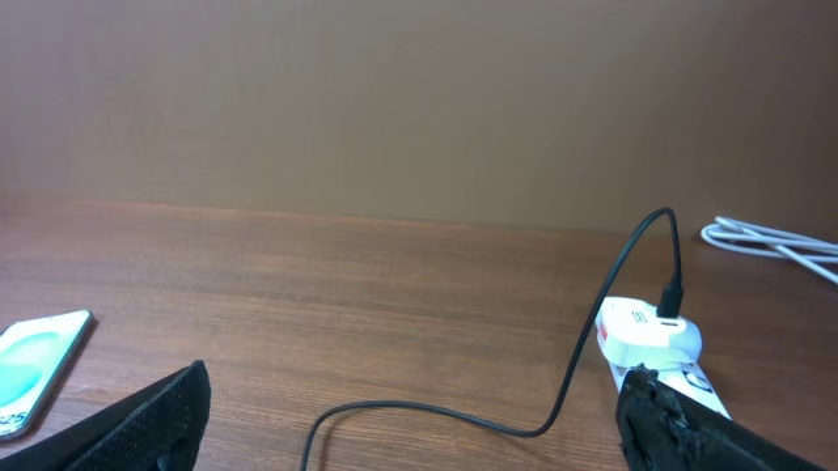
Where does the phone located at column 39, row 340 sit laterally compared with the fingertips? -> From here, 335 millimeters to the left.
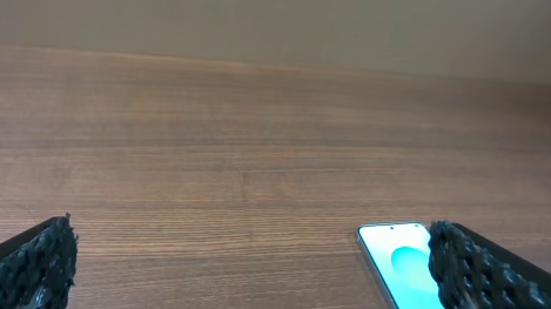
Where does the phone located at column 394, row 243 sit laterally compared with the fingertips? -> From here, 113 millimeters to the right.
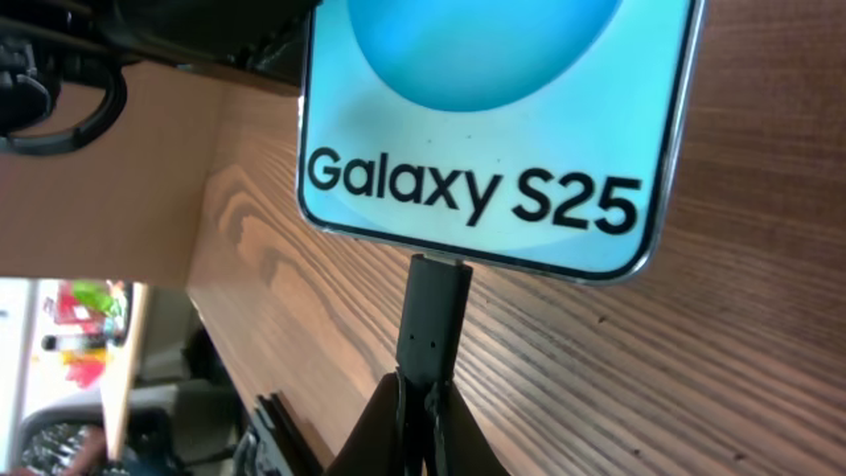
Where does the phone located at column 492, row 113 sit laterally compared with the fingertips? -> From here, 13 millimeters to the right.
